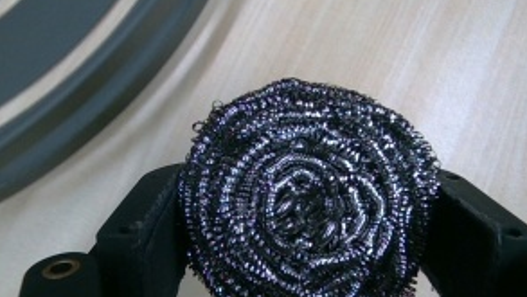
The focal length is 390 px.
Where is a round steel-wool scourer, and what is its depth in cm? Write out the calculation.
Pixel: (310, 186)
Endpoints: (180, 182), (424, 240)
Size in pixels = √((424 − 180)² + (240 − 182)²) = 251 px
Actual size ≈ 5.4 cm
Distance from the camera = focal length × actual size ÷ size in pixels = 390 × 5.4 ÷ 251 = 8.4 cm
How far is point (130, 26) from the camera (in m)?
0.130
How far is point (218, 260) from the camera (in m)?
0.082
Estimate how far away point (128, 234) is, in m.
0.067
